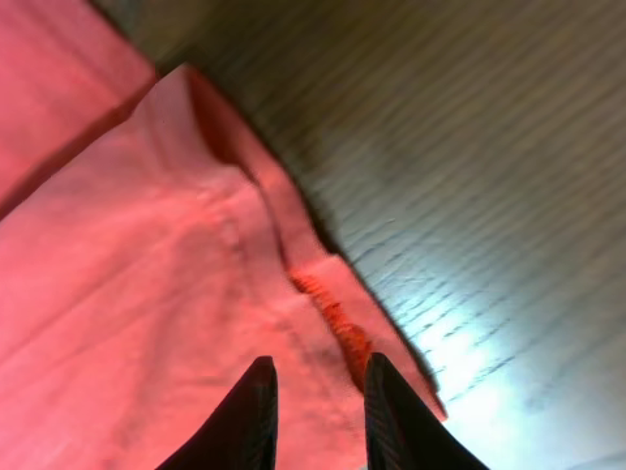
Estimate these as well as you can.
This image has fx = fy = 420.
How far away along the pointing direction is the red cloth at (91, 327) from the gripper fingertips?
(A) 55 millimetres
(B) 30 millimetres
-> (A)
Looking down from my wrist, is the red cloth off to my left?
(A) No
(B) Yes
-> (B)
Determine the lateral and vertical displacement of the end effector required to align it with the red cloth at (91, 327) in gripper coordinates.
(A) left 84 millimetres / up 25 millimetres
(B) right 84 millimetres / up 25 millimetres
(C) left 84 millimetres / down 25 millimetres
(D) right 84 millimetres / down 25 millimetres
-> (C)
